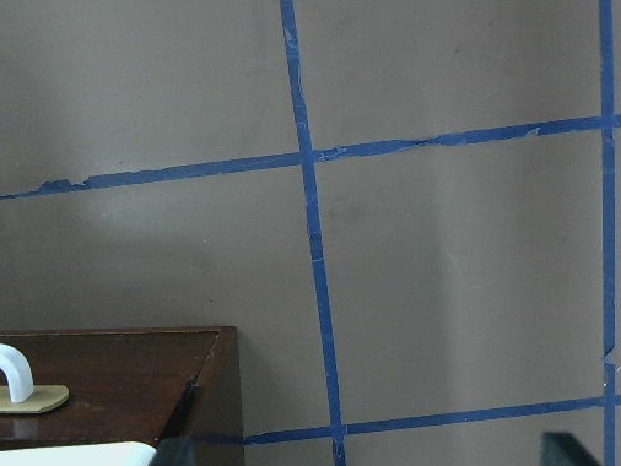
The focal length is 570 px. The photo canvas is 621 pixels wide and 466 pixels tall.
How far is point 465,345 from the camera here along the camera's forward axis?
47.5cm

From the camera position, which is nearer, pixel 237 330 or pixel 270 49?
pixel 270 49

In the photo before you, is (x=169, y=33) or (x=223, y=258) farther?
(x=223, y=258)

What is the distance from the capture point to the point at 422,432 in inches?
19.29

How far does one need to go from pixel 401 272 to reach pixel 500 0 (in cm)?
21.9

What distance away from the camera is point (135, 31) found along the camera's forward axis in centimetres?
43.2

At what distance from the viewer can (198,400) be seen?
1.117ft

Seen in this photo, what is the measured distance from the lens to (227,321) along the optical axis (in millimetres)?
474

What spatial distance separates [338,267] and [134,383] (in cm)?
18.3

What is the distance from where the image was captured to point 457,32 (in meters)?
0.428

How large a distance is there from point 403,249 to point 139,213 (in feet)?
0.700

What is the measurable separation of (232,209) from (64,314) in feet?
0.549

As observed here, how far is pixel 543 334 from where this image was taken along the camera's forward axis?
1.547 feet

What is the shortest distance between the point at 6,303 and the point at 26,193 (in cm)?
9.5

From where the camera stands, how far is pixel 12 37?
1.427ft

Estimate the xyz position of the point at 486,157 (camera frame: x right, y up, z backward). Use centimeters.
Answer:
(13.8, 5.9, -44.5)

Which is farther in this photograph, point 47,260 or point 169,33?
point 47,260

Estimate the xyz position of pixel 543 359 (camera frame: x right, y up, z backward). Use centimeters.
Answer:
(19.6, -10.7, -47.6)

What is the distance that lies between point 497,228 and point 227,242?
0.712ft

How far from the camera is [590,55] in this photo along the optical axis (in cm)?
42.9

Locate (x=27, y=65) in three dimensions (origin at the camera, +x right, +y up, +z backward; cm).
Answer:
(-21.5, 12.7, -43.9)
